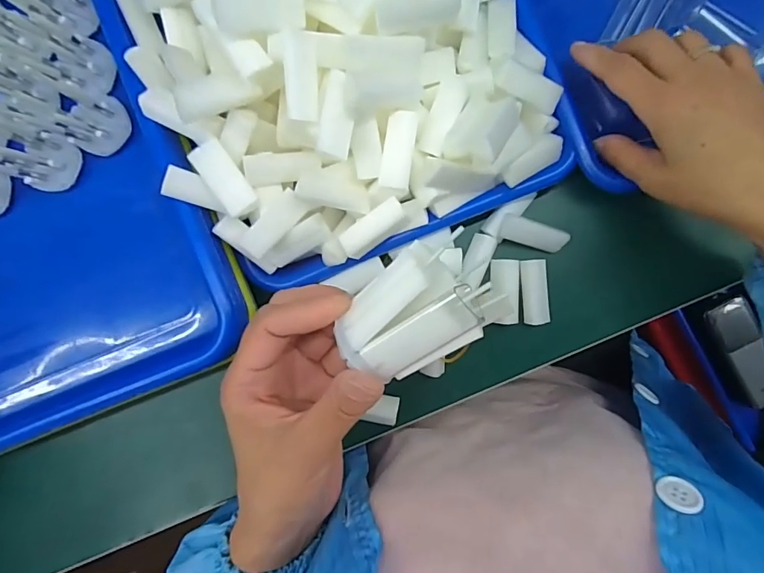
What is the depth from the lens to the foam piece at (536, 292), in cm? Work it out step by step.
Opposite edges: (532, 259), (537, 325)
True size across the line of sight ≈ 4.7 cm
Size in pixels = √((537 − 532)² + (325 − 259)²) = 66 px
Focal length ≈ 460 px
Depth = focal length × true size / size in pixels = 460 × 4.7 / 66 = 32.8 cm
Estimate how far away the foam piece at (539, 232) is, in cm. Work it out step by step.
Opposite edges: (501, 224), (566, 244)
True size across the line of sight ≈ 4.8 cm
Size in pixels = √((566 − 501)² + (244 − 224)²) = 68 px
Depth = focal length × true size / size in pixels = 460 × 4.8 / 68 = 32.5 cm
